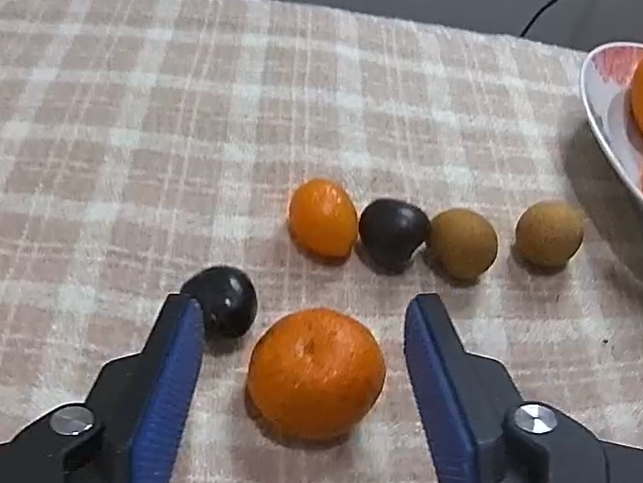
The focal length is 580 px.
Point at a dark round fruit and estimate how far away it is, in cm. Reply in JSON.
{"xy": [391, 229], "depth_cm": 20.2}
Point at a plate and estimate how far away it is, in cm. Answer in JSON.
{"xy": [606, 75], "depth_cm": 28.7}
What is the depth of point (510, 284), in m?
0.21
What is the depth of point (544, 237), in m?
0.21
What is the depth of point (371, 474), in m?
0.15
